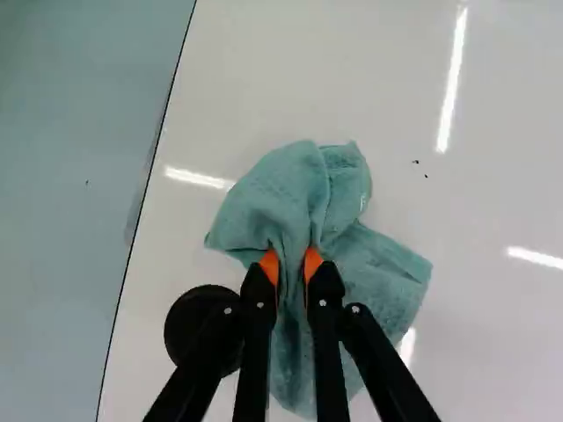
depth to point column 160, row 27	1011 millimetres
point column 149, row 352 depth	207 millimetres
camera depth of point column 500, row 392	198 millimetres
camera distance difference point column 349, row 42 vs point column 391, row 260	32 millimetres
